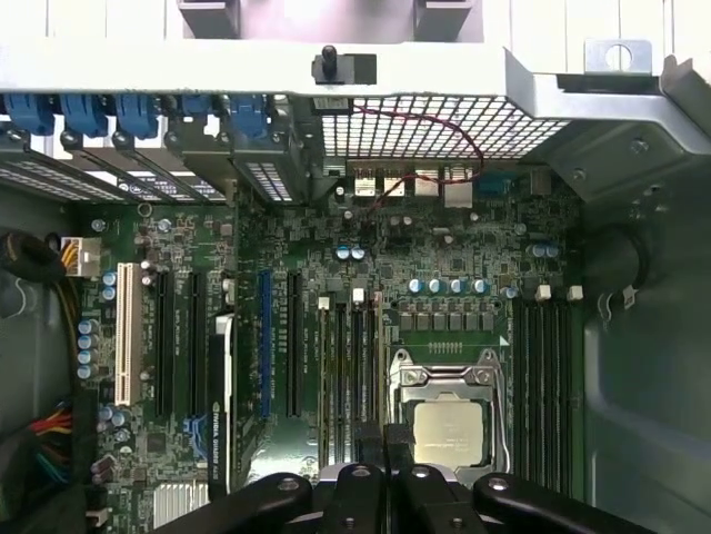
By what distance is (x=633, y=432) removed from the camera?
0.240m

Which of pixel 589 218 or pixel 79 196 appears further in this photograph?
pixel 589 218

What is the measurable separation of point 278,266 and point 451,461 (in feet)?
0.535

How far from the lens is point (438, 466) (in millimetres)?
117

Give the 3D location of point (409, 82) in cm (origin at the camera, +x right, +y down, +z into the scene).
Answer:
(1.7, -5.8, 13.4)

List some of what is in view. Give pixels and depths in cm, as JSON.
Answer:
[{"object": "CPU socket", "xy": [449, 428], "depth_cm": 27.3}, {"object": "graphics card", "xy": [217, 441], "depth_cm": 20.8}]

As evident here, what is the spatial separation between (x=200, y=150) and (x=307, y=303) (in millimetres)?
130

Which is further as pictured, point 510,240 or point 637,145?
point 510,240

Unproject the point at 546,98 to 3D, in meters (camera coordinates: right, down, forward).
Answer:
(0.067, -0.060, 0.151)

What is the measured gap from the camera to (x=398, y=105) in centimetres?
17.1

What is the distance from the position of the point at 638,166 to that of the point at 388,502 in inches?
6.71

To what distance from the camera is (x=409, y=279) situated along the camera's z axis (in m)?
0.280

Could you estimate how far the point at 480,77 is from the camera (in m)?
0.135

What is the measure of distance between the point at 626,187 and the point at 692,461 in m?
0.129

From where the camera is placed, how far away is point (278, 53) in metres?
0.133

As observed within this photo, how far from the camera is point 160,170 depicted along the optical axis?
20.4cm

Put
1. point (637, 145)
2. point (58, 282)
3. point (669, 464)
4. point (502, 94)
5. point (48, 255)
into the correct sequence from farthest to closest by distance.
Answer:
point (58, 282), point (48, 255), point (669, 464), point (637, 145), point (502, 94)

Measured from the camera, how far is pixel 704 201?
0.189 metres
